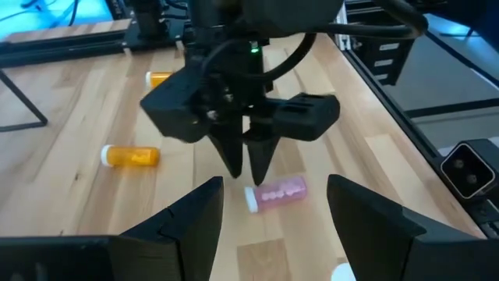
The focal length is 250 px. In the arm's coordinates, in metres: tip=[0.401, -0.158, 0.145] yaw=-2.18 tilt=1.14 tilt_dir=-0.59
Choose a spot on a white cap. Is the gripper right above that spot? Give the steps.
White cap: at (248, 190)
Spot straight below the gripper: below the image
Gap right in the image: about -0.022 m
Gap up in the image: about 0.099 m
Image right, in the arm's axes = (cos(yaw), sin(yaw)) = (cos(-2.18), sin(-2.18)) = (-0.572, -0.820)
Image up, in the arm's axes = (-sin(yaw), cos(yaw)) = (0.820, -0.572)
Move = gap right * image right + gap up * image up = -0.022 * (-0.572, -0.820) + 0.099 * (0.820, -0.572) = (0.094, -0.039) m
Target = tip + move = (0.401, -0.158) + (0.094, -0.039) = (0.495, -0.197) m
Length of the move = sqrt(0.094^2 + (-0.039)^2) = 0.102 m
Lined up (within 0.02 m)? 0.102 >= 0.02, so no
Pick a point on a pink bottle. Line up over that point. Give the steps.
Pink bottle: at (267, 196)
Spot straight below the gripper: below the image
Gap right in the image: about -0.001 m
Gap up in the image: about 0.092 m
Image right, in the arm's axes = (cos(yaw), sin(yaw)) = (cos(-2.18), sin(-2.18)) = (-0.572, -0.820)
Image up, in the arm's axes = (-sin(yaw), cos(yaw)) = (0.820, -0.572)
Move = gap right * image right + gap up * image up = -0.001 * (-0.572, -0.820) + 0.092 * (0.820, -0.572) = (0.076, -0.052) m
Target = tip + move = (0.401, -0.158) + (0.076, -0.052) = (0.477, -0.210) m
Length of the move = sqrt(0.076^2 + (-0.052)^2) = 0.092 m
Lined up to begin with (within 0.02 m)? 0.092 >= 0.02, so no
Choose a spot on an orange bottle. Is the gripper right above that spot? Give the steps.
Orange bottle: at (117, 155)
Spot straight below the gripper: below the image
Gap right in the image: about -0.182 m
Gap up in the image: about 0.144 m
Image right, in the arm's axes = (cos(yaw), sin(yaw)) = (cos(-2.18), sin(-2.18)) = (-0.572, -0.820)
Image up, in the arm's axes = (-sin(yaw), cos(yaw)) = (0.820, -0.572)
Move = gap right * image right + gap up * image up = -0.182 * (-0.572, -0.820) + 0.144 * (0.820, -0.572) = (0.222, 0.067) m
Target = tip + move = (0.401, -0.158) + (0.222, 0.067) = (0.623, -0.091) m
Length of the move = sqrt(0.222^2 + 0.067^2) = 0.232 m
Lined up (within 0.02 m)? 0.232 >= 0.02, so no
